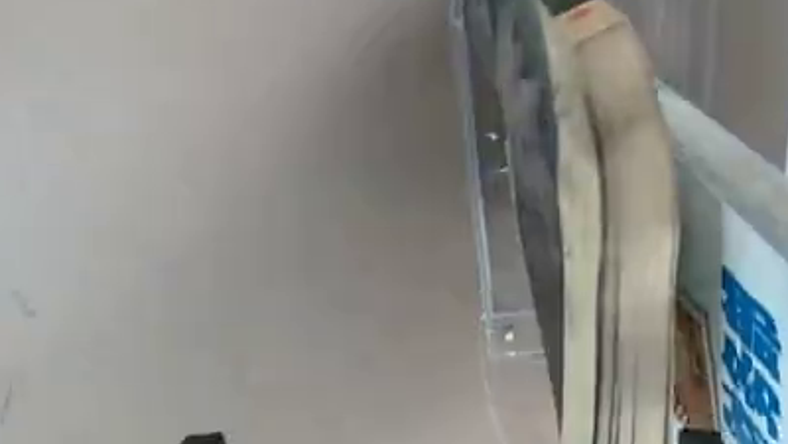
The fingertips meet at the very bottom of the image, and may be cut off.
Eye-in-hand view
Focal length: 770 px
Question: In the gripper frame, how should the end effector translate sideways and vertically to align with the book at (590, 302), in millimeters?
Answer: 28 mm right, then 22 mm up

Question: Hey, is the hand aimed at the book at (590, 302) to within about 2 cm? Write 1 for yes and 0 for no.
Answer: 0

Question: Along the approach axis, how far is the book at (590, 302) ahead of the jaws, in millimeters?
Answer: 21 mm

